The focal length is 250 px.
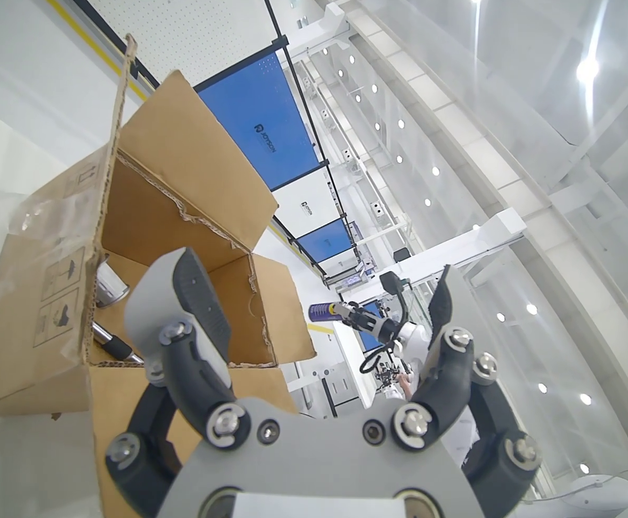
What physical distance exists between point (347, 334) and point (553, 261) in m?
5.25

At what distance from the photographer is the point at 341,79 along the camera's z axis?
26.242ft

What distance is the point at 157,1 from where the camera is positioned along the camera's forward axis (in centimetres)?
145.6

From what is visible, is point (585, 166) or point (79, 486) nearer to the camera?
point (79, 486)

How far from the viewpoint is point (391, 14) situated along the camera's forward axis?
6.31 metres

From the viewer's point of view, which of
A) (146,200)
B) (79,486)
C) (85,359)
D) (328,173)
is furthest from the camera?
(328,173)

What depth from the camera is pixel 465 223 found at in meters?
6.43

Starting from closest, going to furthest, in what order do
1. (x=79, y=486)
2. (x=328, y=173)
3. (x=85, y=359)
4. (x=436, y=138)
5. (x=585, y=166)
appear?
(x=85, y=359) < (x=79, y=486) < (x=328, y=173) < (x=585, y=166) < (x=436, y=138)

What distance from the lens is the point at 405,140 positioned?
6949mm

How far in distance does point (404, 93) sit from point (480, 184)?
10.624 ft

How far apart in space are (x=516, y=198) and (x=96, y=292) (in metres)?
6.78

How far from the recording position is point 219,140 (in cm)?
37.2

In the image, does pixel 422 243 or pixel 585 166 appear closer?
pixel 585 166

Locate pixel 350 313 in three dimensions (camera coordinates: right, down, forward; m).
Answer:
(0.078, 0.116, 0.536)

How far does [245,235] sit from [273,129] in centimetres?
239.5

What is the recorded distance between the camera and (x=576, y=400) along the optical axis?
14.615 ft

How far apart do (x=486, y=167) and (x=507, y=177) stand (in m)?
0.49

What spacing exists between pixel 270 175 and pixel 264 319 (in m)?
2.88

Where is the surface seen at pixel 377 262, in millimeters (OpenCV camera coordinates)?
(1847, 111, 7279)

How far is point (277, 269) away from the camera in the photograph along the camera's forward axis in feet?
1.91

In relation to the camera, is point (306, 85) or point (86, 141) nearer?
point (86, 141)

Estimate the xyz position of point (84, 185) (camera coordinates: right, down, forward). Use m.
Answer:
(-0.229, -0.073, 0.243)

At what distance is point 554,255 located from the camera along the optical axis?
4689 mm
